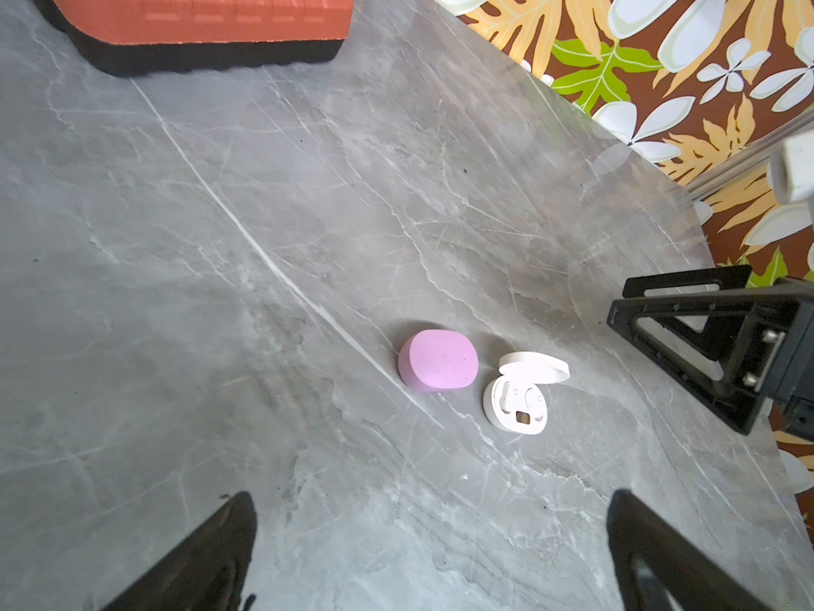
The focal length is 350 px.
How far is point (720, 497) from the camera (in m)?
0.43
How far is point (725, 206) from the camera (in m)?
0.76
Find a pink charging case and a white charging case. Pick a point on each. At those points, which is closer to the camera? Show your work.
Pink charging case: pixel (437, 361), depth ≈ 24.7 cm
White charging case: pixel (514, 402), depth ≈ 28.1 cm
Compare the depths: 24.7 < 28.1
Answer: pink charging case
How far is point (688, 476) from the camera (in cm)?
41.0
